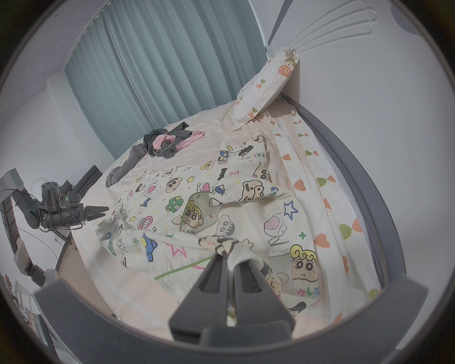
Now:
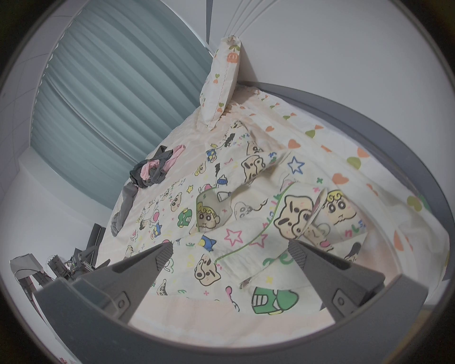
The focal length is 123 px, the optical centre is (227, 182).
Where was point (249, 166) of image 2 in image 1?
[249, 189]
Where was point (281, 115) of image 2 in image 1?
[304, 148]
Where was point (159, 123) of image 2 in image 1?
[191, 99]
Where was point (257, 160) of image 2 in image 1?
[258, 187]
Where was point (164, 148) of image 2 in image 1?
[186, 126]
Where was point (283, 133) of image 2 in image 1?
[296, 169]
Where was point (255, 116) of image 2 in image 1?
[279, 138]
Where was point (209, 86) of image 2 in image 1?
[251, 87]
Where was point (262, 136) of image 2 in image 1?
[276, 162]
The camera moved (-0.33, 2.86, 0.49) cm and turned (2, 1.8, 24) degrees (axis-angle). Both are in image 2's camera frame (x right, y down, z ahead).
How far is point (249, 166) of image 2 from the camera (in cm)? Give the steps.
Same point in image 1: (249, 189)
Lens distortion: small
Without the rotation = (249, 189) rotated by (-2, -1.8, -24) degrees = (247, 184)
Shift in y = 184 - 166 = 18 px
Pixels from centre = 184 - 182 = 2 px
Depth = (focal length · move down - pixels from centre · move ahead) / shift = (123 · 2.86 - 2 · 0.49) / 18 = (351.78 - 0.98) / 18 = 350.8 / 18 = 19.5 cm
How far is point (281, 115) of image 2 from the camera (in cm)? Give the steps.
Same point in image 1: (304, 148)
Lens distortion: too large to triangulate
Depth ≈ 29.4 cm
